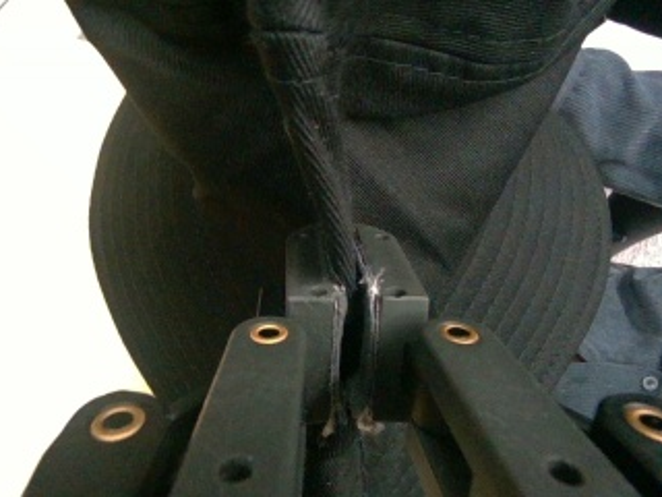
d(point (19, 201), point (404, 282)) (centimeters): 40.8
d(point (288, 411), point (7, 276)) (centimeters): 39.4
d(point (108, 353), point (63, 379)) (centimeters): 3.9
